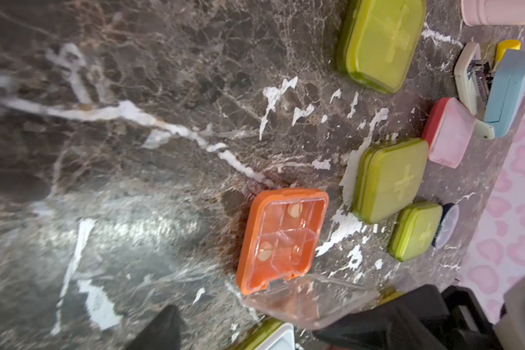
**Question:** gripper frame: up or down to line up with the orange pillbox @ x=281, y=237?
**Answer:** down

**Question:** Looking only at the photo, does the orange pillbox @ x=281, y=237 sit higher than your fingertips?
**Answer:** yes

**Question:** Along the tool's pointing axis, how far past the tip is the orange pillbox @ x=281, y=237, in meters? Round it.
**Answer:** 0.09

